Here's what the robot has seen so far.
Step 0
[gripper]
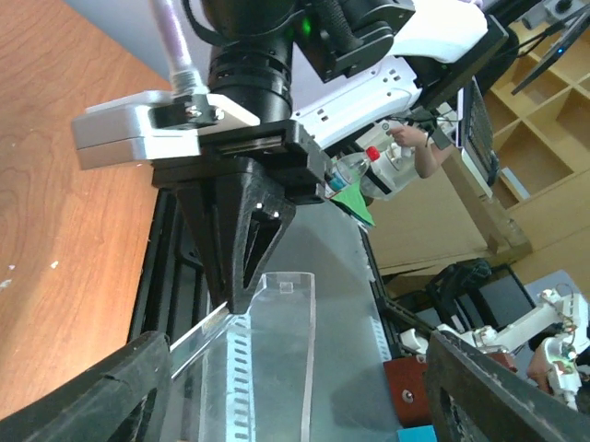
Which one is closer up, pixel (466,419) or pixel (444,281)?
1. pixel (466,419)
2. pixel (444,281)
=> 1.
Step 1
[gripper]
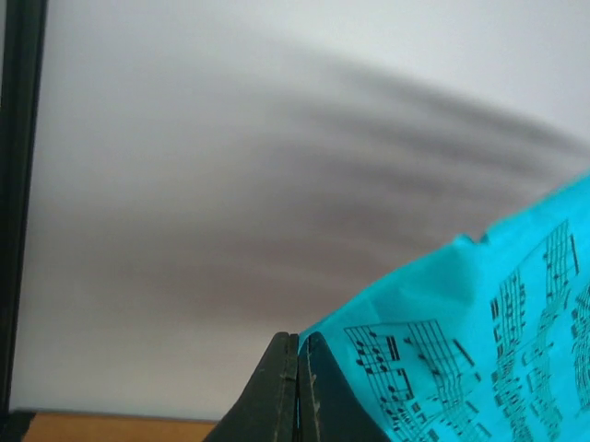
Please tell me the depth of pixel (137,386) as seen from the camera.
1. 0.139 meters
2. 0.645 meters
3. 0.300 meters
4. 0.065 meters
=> 2.
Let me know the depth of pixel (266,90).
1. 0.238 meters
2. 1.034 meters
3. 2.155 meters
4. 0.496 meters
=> 4.
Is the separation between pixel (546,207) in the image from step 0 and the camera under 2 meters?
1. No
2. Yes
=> 1.
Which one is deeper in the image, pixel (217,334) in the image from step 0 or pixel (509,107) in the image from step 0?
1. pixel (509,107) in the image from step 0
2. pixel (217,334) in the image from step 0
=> 1.
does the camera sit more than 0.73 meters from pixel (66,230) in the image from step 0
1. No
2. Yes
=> 1.
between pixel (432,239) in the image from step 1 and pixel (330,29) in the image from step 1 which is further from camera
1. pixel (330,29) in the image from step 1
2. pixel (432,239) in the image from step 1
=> 2.
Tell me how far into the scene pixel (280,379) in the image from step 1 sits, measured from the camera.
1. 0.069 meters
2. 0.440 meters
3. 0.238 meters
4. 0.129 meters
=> 1.
